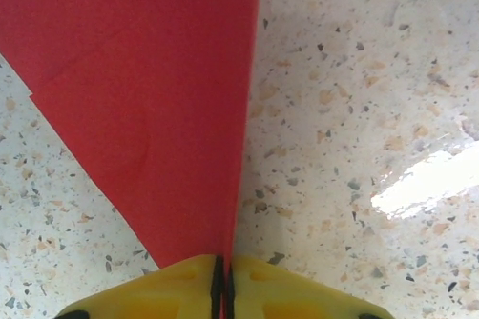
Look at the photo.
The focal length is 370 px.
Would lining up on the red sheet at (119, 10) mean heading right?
No.

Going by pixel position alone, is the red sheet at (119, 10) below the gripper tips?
No.

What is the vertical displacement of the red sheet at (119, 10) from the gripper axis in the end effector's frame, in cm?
Up by 5.9 centimeters.

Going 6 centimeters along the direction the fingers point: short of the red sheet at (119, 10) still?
No.

